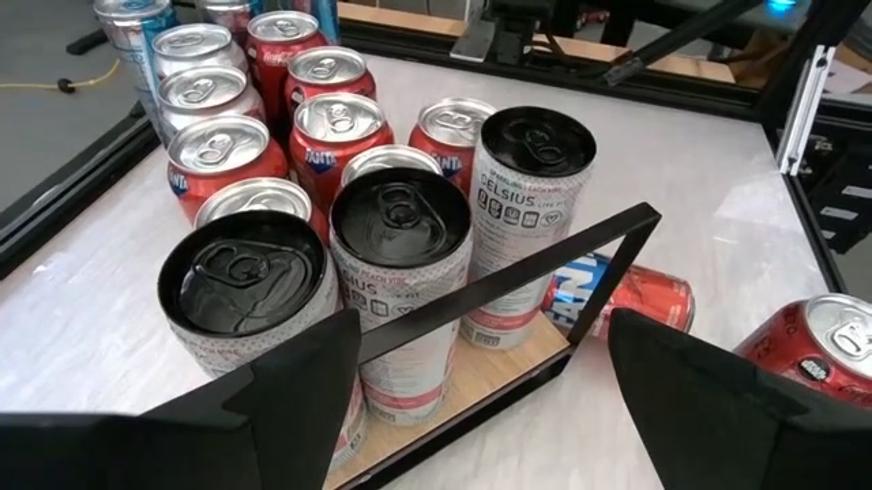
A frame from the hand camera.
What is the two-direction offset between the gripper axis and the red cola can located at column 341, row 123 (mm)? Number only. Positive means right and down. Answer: -69, -37
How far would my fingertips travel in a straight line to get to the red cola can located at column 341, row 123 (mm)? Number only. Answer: 190
